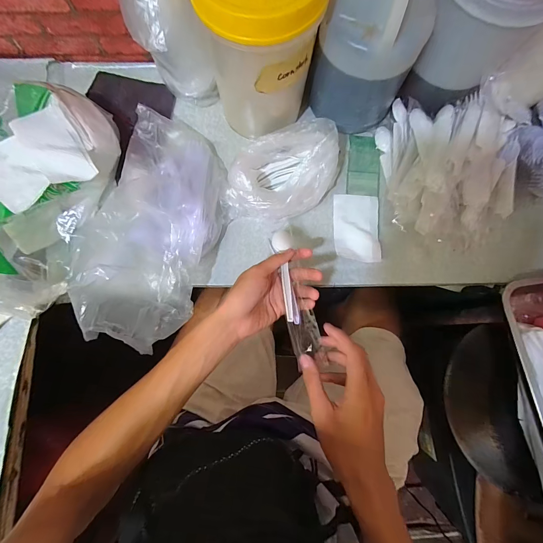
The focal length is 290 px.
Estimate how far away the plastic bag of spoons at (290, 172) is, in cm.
46.9
